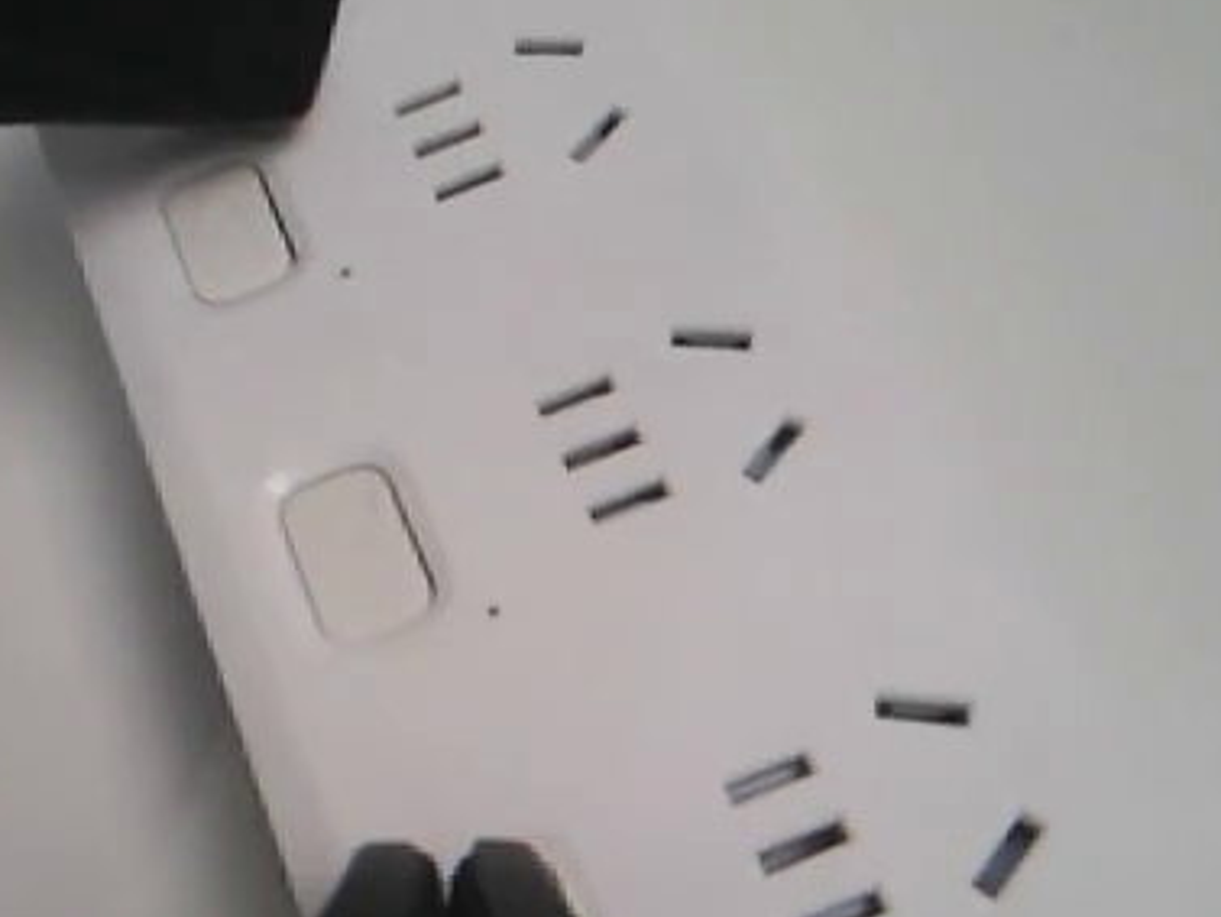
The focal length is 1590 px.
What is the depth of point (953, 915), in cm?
12.0
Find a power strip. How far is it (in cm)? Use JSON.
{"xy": [581, 545], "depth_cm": 13.7}
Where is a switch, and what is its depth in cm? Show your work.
Location: (228, 234)
Endpoints: (178, 256), (277, 216)
Span in the image = √((277 − 178)² + (256 − 216)²) = 107 px
Actual span ≈ 1.0 cm
Distance = focal length × actual span ÷ span in the image = 1590 × 1.0 ÷ 107 = 14.9 cm
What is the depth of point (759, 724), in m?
0.13
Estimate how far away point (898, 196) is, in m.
0.17
